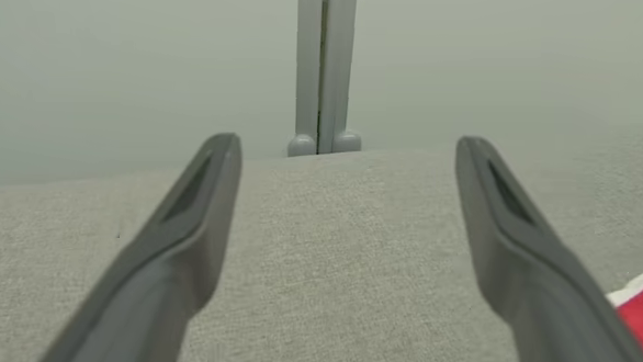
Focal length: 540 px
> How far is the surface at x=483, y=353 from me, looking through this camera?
27.3 cm
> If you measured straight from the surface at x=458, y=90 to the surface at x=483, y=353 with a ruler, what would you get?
57.8 cm
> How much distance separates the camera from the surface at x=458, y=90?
79.2 cm
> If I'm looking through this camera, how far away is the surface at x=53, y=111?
66.2 cm
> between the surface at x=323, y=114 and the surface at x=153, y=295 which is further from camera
the surface at x=323, y=114
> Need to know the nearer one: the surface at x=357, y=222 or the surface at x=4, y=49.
the surface at x=357, y=222
